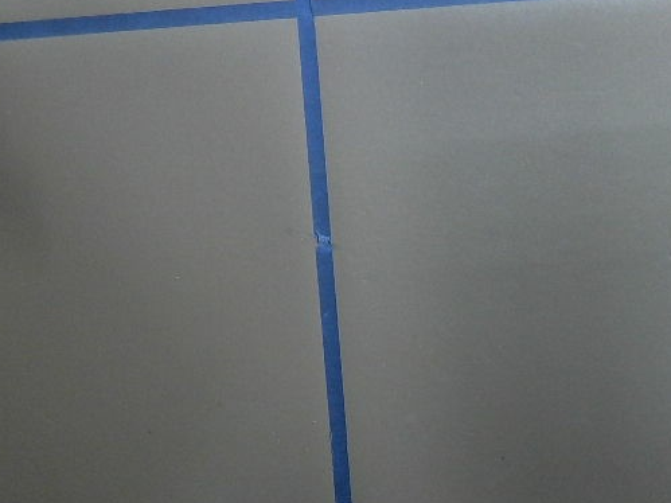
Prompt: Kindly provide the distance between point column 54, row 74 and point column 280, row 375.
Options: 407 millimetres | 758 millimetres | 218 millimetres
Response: 218 millimetres

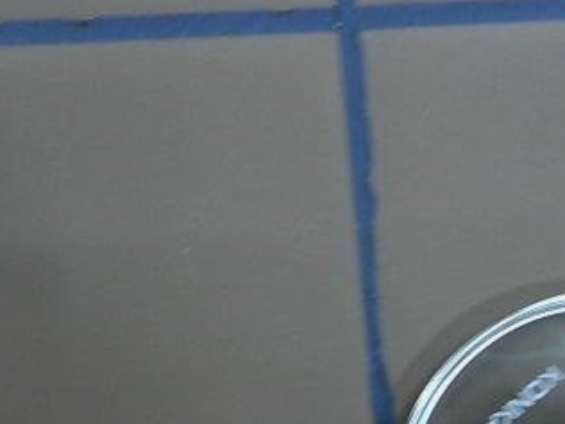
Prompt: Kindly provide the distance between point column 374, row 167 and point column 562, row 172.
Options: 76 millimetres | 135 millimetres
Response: 76 millimetres

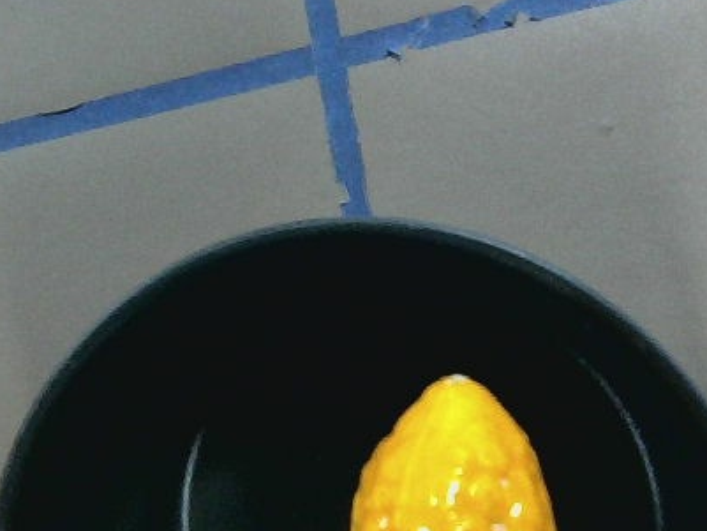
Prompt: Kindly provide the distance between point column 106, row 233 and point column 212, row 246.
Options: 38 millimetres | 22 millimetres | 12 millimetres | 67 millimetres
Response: 38 millimetres

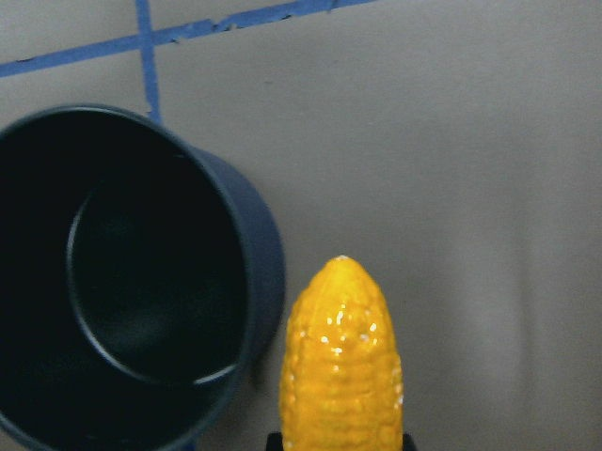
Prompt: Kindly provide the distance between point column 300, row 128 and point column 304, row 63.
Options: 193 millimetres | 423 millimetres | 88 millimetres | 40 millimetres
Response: 40 millimetres

